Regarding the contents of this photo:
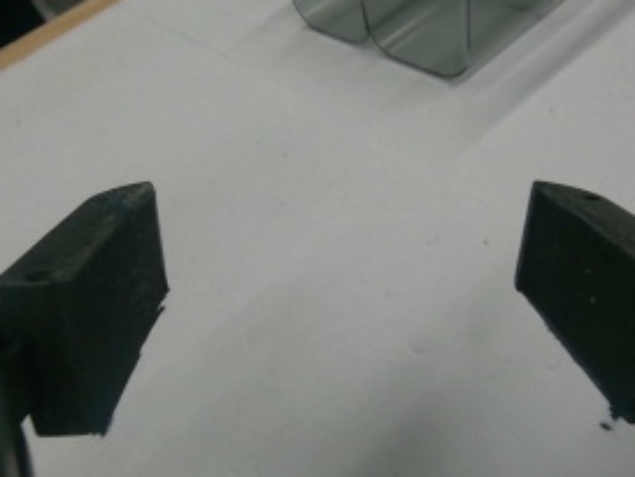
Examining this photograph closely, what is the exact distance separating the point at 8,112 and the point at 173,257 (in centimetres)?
19.0

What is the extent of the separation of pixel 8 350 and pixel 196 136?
183 mm

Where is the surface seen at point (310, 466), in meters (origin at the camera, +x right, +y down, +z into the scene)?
(-0.002, 0.061, 0.133)

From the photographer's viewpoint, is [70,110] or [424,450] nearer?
[424,450]

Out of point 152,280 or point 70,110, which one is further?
point 70,110

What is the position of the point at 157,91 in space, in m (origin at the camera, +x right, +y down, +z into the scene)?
(-0.088, -0.080, 0.276)

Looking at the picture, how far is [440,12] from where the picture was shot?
0.638 feet

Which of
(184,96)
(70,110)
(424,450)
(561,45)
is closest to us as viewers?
(424,450)

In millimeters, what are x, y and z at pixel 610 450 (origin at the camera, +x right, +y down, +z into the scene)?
(70, 51, 119)

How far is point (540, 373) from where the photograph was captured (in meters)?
0.14

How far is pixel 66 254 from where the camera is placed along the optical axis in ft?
0.26

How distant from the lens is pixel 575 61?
0.21 metres

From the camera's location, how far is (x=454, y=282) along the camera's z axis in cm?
15.8

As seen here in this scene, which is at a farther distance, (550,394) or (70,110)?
(70,110)

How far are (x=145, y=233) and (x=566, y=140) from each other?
0.507 ft

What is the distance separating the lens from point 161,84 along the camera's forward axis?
11.04 inches

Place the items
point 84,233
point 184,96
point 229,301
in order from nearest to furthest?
point 84,233 → point 229,301 → point 184,96

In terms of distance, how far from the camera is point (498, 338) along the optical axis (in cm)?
14.4

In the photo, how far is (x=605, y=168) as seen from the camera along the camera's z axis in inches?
6.79

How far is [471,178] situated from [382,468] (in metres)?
0.11

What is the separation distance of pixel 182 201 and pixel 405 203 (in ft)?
0.31

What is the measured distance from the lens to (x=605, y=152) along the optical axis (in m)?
0.18

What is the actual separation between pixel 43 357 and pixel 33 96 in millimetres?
291
